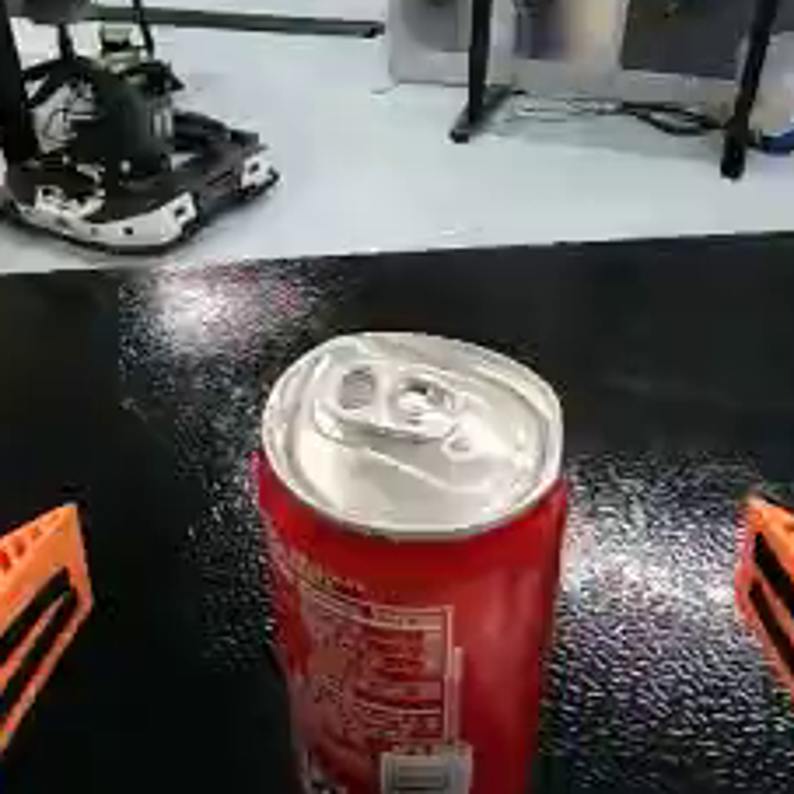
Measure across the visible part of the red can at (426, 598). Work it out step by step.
Actual span ≈ 4.9 cm
Opposite edges: (274, 598), (554, 598)
Span in pixels = 554 − 274 = 280 px
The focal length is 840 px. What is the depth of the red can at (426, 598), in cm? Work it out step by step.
Depth = focal length × actual span ÷ span in pixels = 840 × 4.9 ÷ 280 = 14.7 cm
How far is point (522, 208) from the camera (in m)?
2.38
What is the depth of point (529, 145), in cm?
279.0
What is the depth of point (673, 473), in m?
0.29
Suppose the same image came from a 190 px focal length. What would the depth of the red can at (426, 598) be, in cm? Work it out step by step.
Depth = focal length × actual span ÷ span in pixels = 190 × 4.9 ÷ 280 = 3.3 cm
